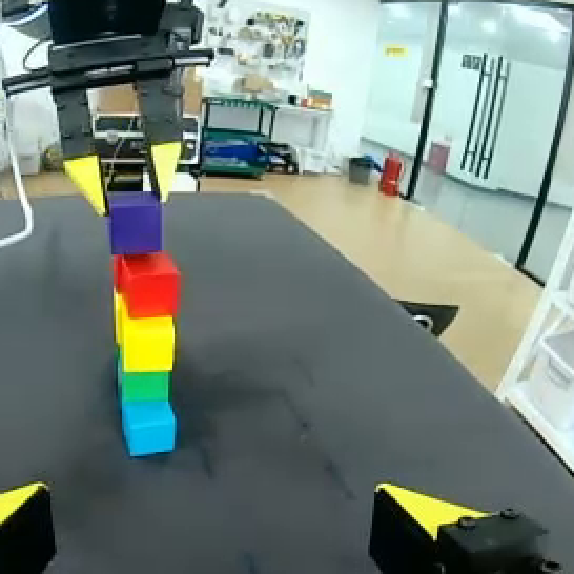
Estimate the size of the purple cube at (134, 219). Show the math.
Actual size ≈ 3.7 cm
Edge pixels: (133, 191), (136, 252)
Size in pixels = √((136 - 133)² + (252 - 191)²) = 61 px
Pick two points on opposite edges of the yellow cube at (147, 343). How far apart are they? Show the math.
Actual size ≈ 3.3 cm
Edge pixels: (147, 318), (147, 371)
Size in pixels = 371 - 318 = 53 px
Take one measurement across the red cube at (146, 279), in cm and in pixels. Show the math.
Actual size ≈ 3.7 cm
Edge pixels: (145, 255), (149, 316)
Size in pixels = √((149 - 145)² + (316 - 255)²) = 61 px
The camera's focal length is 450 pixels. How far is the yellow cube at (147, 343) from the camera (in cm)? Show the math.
Depth = focal length × actual size / size in pixels = 450 × 3.3 / 53 = 28.0 cm
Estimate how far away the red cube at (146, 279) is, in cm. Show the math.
Depth = focal length × actual size / size in pixels = 450 × 3.7 / 61 = 27.3 cm
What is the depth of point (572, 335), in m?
1.256
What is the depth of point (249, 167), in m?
4.312
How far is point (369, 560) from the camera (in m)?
0.235
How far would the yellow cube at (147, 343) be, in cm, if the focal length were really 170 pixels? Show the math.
Depth = focal length × actual size / size in pixels = 170 × 3.3 / 53 = 10.6 cm
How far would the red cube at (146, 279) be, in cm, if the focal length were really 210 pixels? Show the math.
Depth = focal length × actual size / size in pixels = 210 × 3.7 / 61 = 12.7 cm
